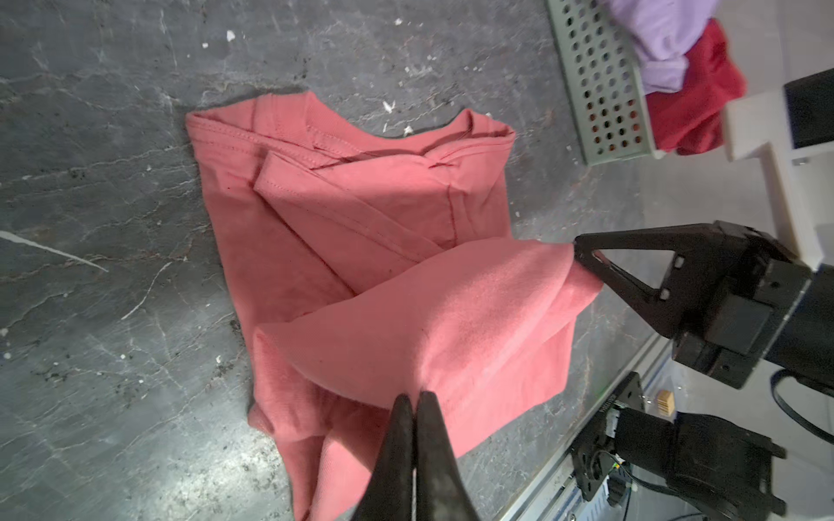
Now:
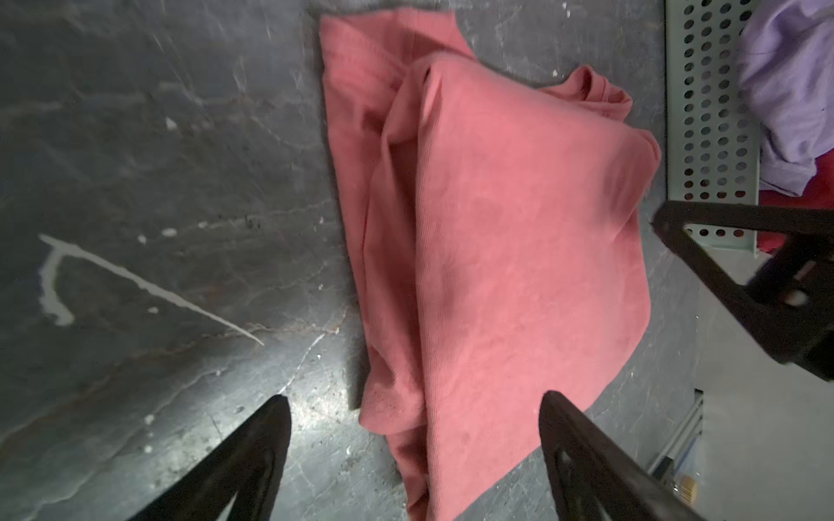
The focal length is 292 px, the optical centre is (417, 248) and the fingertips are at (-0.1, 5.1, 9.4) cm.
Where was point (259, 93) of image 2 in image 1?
[63, 70]
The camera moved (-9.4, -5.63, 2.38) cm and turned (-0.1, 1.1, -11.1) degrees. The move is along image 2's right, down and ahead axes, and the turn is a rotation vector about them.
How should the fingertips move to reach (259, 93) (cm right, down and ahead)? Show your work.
Match in image 1: (63, 70)
Lens distortion: small
With the camera's turn undone = (63, 70) rotated by (0.1, -1.1, 11.1) degrees = (91, -2)
Disparity in x = 91 - 259 = -168 px
Pixels from centre = 91 - 417 = -326 px
Depth = (focal length * move right - pixels from centre * move ahead) / disparity = (292 * (-9.4) - (-326) * 2.38) / (-168) = (-2744.8 - (-775.88)) / (-168) = -1968.92 / (-168) = 11.7 cm
Right of the camera ≈ -6.3 cm
Down from the camera ≈ -5.8 cm
Offset = (right, down, depth) - fingertips = (-6.3, -5.8, 11.7) - (-0.1, 5.1, 9.4) = (-6.2, -10.9, 2.3) cm
Between the fingers? no
